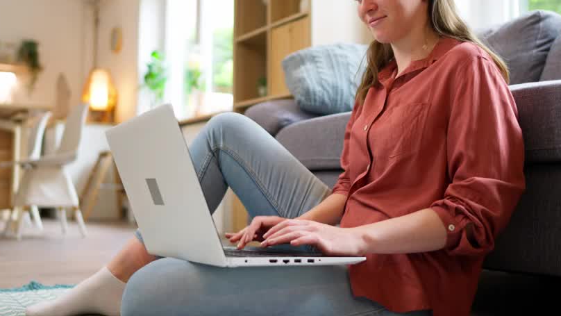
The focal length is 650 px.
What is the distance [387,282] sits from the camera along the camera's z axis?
1.04 metres

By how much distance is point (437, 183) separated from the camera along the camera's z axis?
3.50ft

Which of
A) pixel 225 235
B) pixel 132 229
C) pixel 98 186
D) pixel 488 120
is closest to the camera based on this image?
pixel 488 120

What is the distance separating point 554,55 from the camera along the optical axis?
72.8 inches

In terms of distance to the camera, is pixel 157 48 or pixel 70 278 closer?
pixel 70 278

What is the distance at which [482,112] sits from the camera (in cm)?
102

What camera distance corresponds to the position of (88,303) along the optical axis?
1422mm

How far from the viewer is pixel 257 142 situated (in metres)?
1.35

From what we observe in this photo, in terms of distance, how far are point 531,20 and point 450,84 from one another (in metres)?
1.06

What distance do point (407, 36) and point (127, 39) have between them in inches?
216

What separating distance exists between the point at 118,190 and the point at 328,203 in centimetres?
491

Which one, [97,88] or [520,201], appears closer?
[520,201]

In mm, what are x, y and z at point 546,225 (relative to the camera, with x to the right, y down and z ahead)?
(490, 124, 1209)

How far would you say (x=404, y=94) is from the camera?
3.77 feet

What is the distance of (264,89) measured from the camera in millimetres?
3657

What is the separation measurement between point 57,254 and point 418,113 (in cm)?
228

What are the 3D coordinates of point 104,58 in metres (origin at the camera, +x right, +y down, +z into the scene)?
(-1.88, -1.06, 6.96)

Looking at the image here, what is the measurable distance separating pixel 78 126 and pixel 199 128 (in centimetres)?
81

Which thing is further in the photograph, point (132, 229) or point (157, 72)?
point (157, 72)

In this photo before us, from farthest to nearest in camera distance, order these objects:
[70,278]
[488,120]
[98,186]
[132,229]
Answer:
[98,186]
[132,229]
[70,278]
[488,120]

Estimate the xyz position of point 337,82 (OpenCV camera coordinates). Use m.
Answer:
(0.21, -0.28, 2.41)

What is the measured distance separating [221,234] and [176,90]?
2.63 meters

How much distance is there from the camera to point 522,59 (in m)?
1.94
